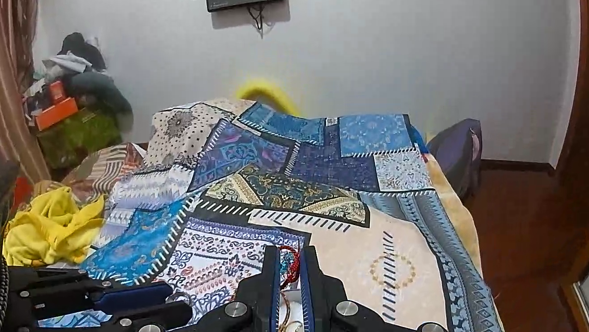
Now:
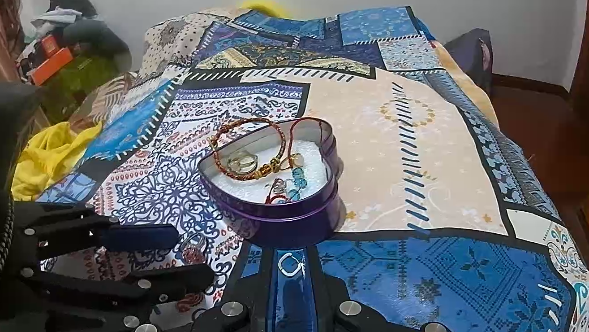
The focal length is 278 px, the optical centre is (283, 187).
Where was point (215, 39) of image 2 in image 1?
[221, 142]
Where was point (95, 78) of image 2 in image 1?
[97, 136]
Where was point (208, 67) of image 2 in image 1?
[218, 197]
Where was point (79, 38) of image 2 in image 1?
[86, 90]
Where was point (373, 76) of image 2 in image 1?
[367, 225]
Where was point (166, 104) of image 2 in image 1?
[178, 231]
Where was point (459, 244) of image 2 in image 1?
out of view
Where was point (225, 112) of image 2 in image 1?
[235, 257]
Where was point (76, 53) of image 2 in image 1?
[82, 105]
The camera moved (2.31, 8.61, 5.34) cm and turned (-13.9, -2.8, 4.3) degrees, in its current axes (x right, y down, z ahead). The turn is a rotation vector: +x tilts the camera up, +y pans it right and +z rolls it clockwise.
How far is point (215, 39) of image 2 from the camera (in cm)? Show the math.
In image 1: (221, 142)
Lens distortion: too large to triangulate
Estimated depth: about 54.7 cm
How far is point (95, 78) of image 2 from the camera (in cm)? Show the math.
In image 1: (97, 136)
Lens distortion: too large to triangulate
Estimated depth: about 131.8 cm
